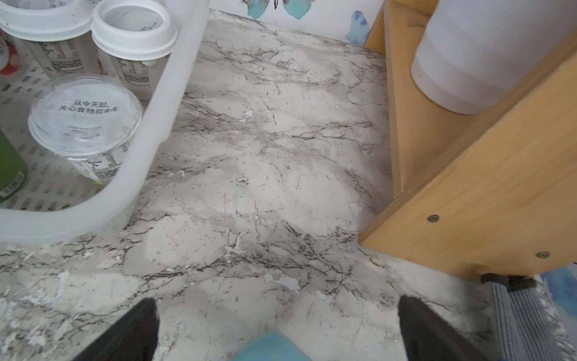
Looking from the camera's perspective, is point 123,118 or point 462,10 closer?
point 123,118

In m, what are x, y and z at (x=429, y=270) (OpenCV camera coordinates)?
(0.141, 0.084, 0.265)

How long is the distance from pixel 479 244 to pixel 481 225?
29 millimetres

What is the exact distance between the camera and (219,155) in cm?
26.5

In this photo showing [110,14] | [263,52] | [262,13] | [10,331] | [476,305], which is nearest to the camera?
[10,331]

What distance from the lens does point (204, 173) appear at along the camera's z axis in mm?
249

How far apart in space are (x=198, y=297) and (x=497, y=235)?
23.9cm

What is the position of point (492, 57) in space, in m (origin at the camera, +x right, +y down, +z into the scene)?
(0.185, -0.105, 0.237)

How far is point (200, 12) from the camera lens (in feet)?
0.67

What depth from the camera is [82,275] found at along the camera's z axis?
18.2cm

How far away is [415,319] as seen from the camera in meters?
0.09

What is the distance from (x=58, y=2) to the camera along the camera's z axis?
0.20 metres

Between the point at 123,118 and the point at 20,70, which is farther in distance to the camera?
the point at 20,70

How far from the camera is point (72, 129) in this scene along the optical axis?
17.1 centimetres

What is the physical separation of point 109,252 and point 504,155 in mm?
281

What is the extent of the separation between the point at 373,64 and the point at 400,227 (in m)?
0.32

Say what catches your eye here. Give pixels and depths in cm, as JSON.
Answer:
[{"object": "marble", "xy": [276, 300], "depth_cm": 21.1}]

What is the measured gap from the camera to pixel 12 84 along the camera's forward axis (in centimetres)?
23.4
